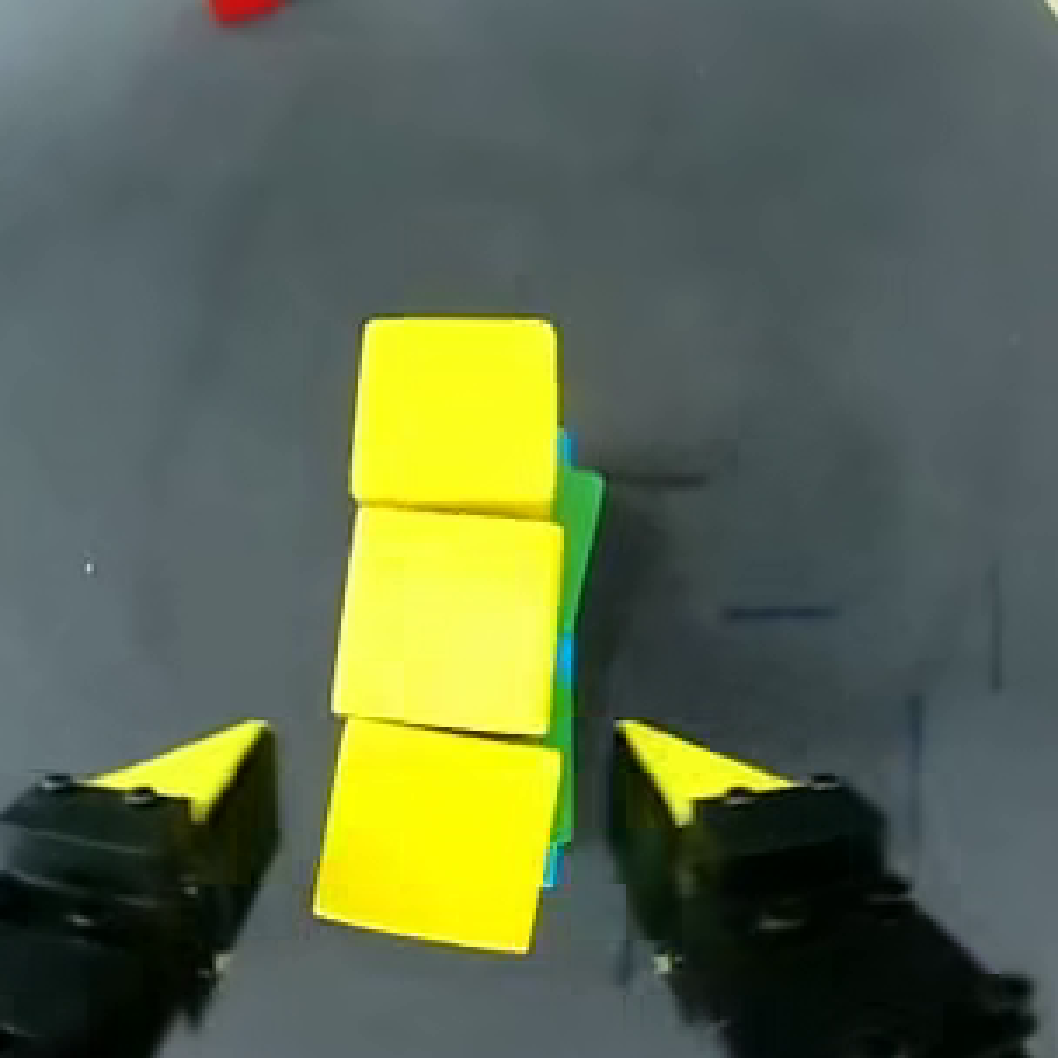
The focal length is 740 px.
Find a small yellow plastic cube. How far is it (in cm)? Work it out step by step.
Pixel: (450, 631)
Endpoints: (344, 608), (555, 632)
Size in the image = √((555 - 344)² + (632 - 608)²) = 212 px
Real size ≈ 3.0 cm
Distance = focal length · real size / size in the image = 740 · 3.0 / 212 = 10.5 cm
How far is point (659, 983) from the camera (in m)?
0.154
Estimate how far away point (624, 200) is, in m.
0.228
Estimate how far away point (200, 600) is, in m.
0.191
